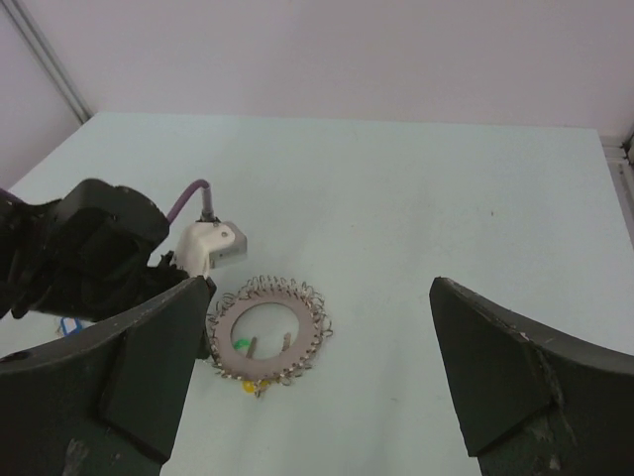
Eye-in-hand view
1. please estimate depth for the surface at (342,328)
Approx. 47.3 centimetres.
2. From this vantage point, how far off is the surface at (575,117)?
Approx. 66.4 centimetres.
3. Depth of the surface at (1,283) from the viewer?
Approx. 26.7 centimetres.
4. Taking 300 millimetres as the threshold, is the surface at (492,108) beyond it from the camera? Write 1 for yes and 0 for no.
1
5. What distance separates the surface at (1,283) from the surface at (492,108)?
Approx. 73.3 centimetres.
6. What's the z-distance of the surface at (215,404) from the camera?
Approx. 43.2 centimetres.
